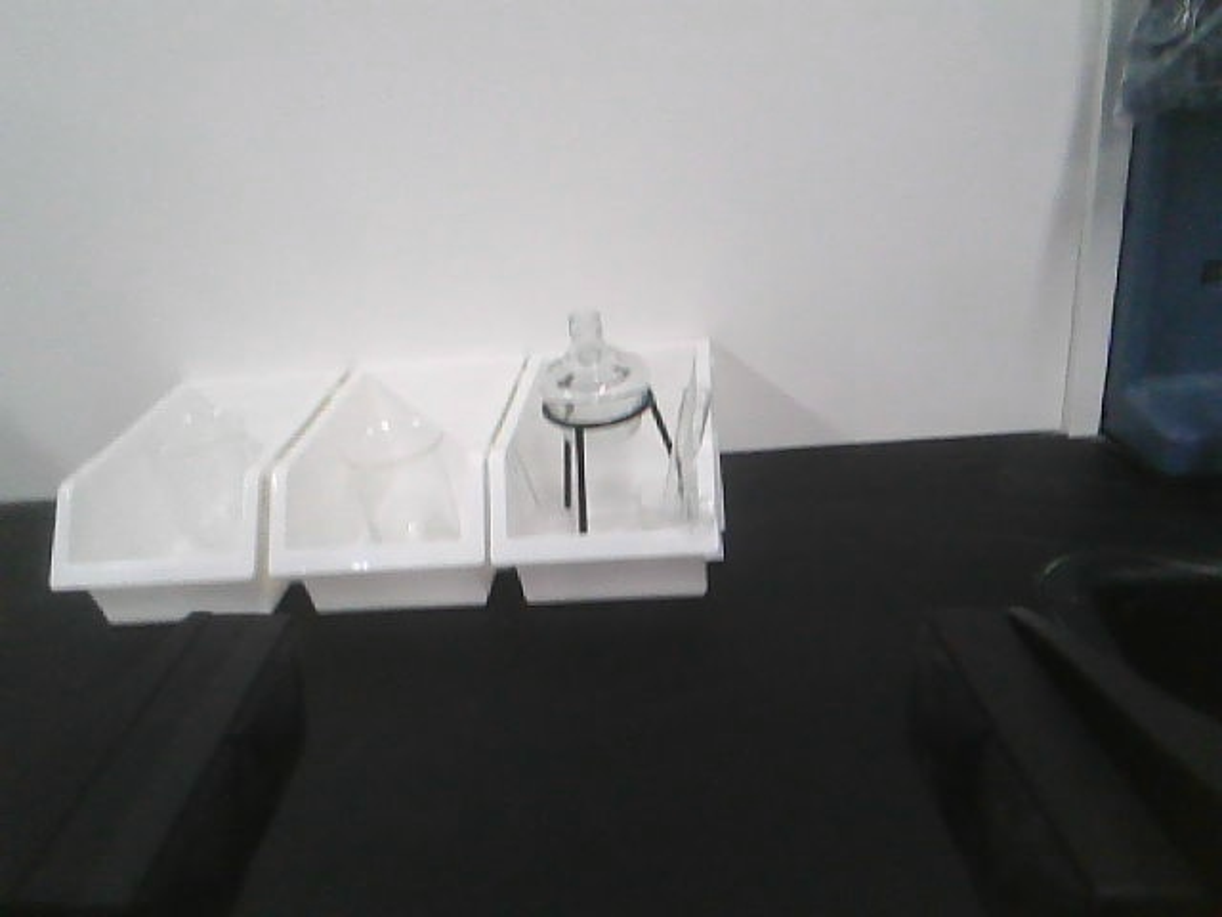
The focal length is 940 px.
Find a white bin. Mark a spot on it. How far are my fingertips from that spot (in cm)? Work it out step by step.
Where the fingertips would meet: pixel (609, 663), depth: about 12.0 cm
White bin: pixel (354, 558), depth: about 64.7 cm
Ahead = object depth - fingertip depth = 64.7 - 12.0 = 52.7 cm
Right of the fingertips: about -17.4 cm
Down from the fingertips: about 6.0 cm
Total distance = sqrt(ahead^2 + right^2 + down^2) = sqrt(52.7^2 + (-17.4)^2 + 6.0^2) = 55.8 cm
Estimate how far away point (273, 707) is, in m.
0.086
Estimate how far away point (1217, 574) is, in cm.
61.9
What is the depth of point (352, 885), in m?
0.485
